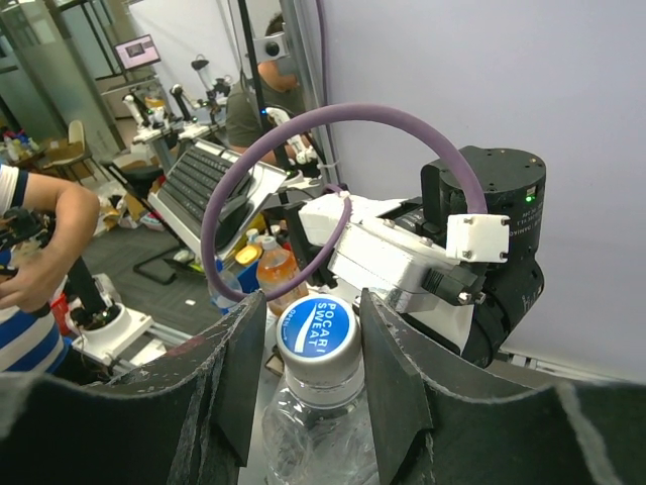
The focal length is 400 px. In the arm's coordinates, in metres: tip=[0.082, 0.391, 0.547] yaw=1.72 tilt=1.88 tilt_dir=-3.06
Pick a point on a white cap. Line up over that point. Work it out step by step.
White cap: at (317, 328)
Going straight down, the gripper lands at: (312, 299)
Gap right in the picture ≈ 0.002 m
Gap up in the picture ≈ -0.014 m
Picture right, in the arm's axes = (cos(yaw), sin(yaw)) = (cos(1.72), sin(1.72)) = (-0.149, 0.989)
Picture up, in the arm's axes = (-sin(yaw), cos(yaw)) = (-0.989, -0.149)
Move = gap right * picture right + gap up * picture up = 0.002 * (-0.149, 0.989) + (-0.014) * (-0.989, -0.149) = (0.014, 0.004) m
New position = tip + move = (0.082, 0.391) + (0.014, 0.004) = (0.096, 0.395) m
Distance to move = sqrt(0.014^2 + 0.004^2) = 0.015 m
Lined up already (within 0.02 m)? 0.015 < 0.02, so yes
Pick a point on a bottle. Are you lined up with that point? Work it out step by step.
Bottle: at (317, 431)
Going straight down, the gripper lands at: (312, 299)
Gap right in the picture ≈ -0.008 m
Gap up in the picture ≈ -0.025 m
Picture right, in the arm's axes = (cos(yaw), sin(yaw)) = (cos(1.72), sin(1.72)) = (-0.149, 0.989)
Picture up, in the arm's axes = (-sin(yaw), cos(yaw)) = (-0.989, -0.149)
Move = gap right * picture right + gap up * picture up = -0.008 * (-0.149, 0.989) + (-0.025) * (-0.989, -0.149) = (0.026, -0.004) m
New position = tip + move = (0.082, 0.391) + (0.026, -0.004) = (0.108, 0.387) m
Distance to move = sqrt(0.026^2 + (-0.004)^2) = 0.026 m
Lined up (within 0.02 m)? 0.026 >= 0.02, so no
